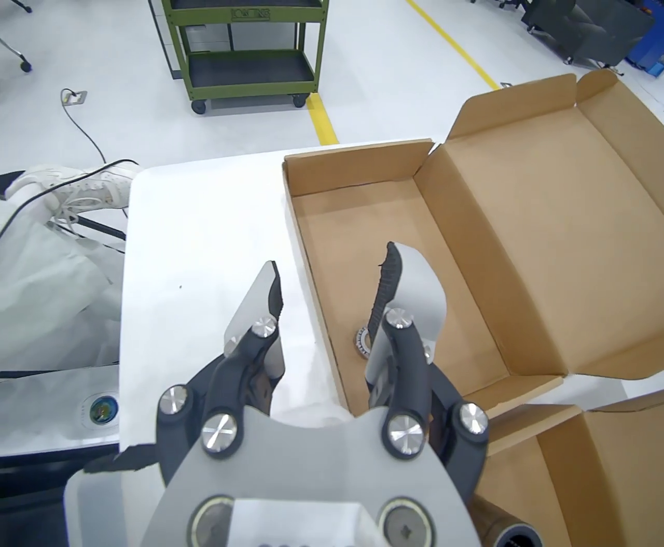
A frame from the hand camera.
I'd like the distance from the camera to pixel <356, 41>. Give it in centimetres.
160.4 cm
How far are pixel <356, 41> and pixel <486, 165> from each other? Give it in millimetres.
1890 mm
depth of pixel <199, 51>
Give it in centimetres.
122.9 cm
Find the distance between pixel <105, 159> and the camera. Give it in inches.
41.8 in
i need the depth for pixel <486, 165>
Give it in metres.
0.301 m
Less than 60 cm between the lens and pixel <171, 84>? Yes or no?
No
